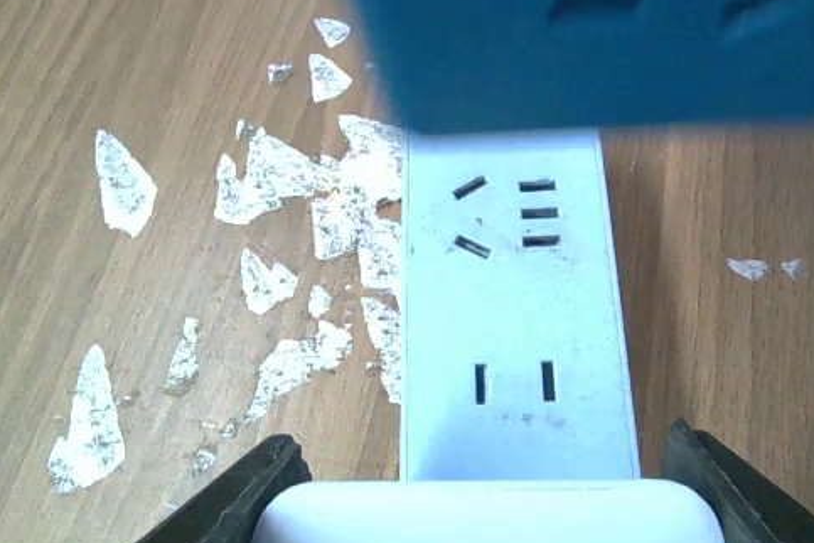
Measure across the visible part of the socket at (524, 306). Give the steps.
Actual size ≈ 4.2 cm
Edge pixels: (405, 306), (619, 306)
Size in the image = 619 - 405 = 214 px
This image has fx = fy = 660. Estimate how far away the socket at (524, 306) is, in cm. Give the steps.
Depth = focal length * actual size / size in the image = 660 * 4.2 / 214 = 13.0 cm
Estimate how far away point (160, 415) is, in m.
0.156
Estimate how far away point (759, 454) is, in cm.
14.3
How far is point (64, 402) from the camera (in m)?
0.159
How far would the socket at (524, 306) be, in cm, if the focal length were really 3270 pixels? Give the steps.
Depth = focal length * actual size / size in the image = 3270 * 4.2 / 214 = 64.2 cm
